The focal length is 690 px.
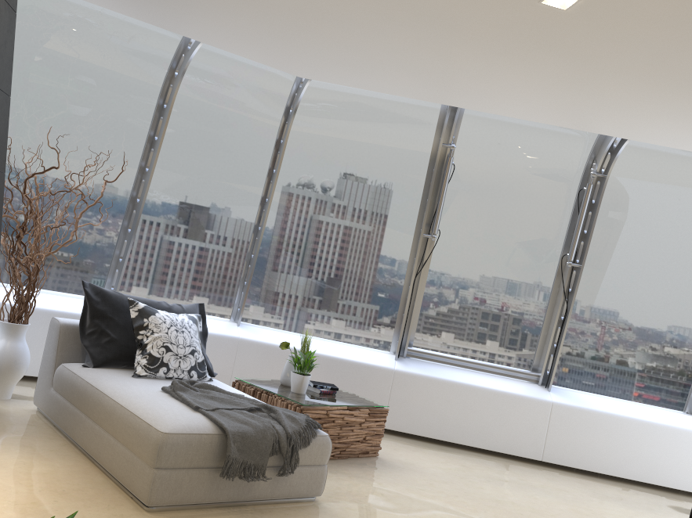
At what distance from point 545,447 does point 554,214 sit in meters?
2.25

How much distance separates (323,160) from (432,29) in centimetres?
293

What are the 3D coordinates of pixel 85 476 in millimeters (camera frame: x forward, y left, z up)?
(3950, 1458, -1219)

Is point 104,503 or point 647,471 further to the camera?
point 647,471

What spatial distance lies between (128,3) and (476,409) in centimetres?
460

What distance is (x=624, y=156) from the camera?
640cm

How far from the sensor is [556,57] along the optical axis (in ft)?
13.3

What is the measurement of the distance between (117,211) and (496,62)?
12.5ft

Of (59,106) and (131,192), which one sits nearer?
(59,106)

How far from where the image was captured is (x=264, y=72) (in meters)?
6.35

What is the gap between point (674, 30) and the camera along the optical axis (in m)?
3.40

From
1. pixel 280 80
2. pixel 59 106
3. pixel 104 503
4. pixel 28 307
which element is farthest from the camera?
pixel 280 80

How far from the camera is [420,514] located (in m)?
4.42

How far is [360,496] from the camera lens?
455cm

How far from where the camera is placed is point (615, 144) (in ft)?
20.4

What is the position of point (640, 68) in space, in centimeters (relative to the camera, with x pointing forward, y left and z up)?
(396, -170, 110)

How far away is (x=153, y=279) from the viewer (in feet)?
22.4

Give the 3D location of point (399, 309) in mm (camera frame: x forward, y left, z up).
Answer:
(7073, -544, -515)

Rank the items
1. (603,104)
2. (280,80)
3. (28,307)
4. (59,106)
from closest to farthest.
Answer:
(603,104)
(28,307)
(59,106)
(280,80)

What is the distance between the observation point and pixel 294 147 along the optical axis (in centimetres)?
685

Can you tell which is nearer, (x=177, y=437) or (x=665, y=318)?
(x=177, y=437)

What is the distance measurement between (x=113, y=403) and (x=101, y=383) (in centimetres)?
36

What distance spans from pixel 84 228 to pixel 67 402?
2.22 metres
